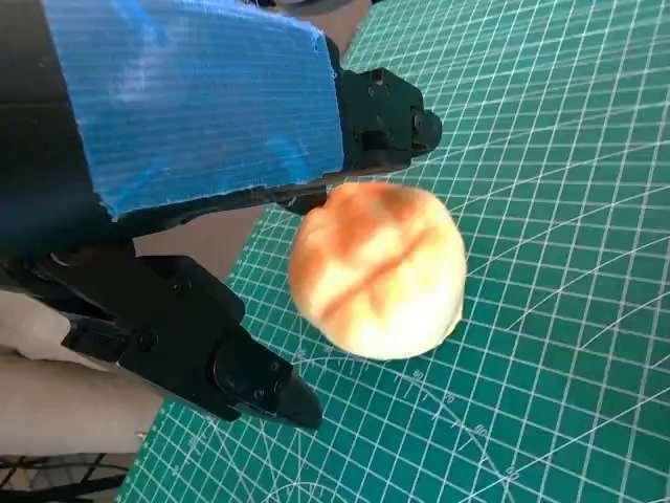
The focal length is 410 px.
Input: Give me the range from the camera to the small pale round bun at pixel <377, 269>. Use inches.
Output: Maybe 5.8 in.
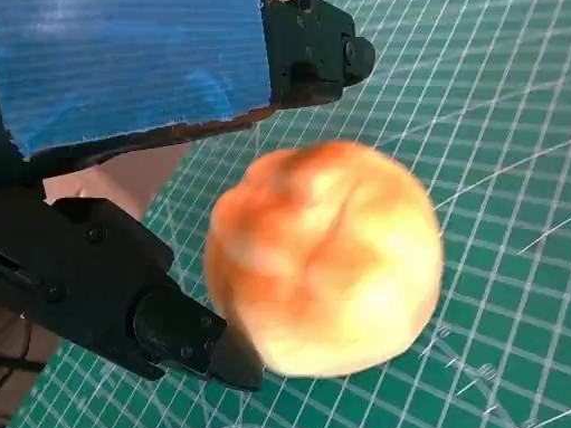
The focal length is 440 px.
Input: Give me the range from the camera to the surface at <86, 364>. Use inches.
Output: Maybe 7.5 in.
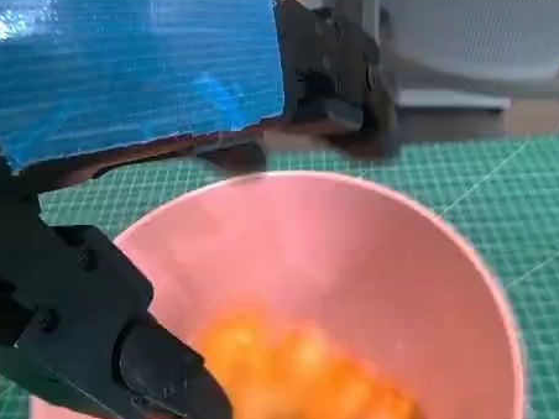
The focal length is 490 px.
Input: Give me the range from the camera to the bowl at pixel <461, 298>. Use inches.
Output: Maybe 8.7 in.
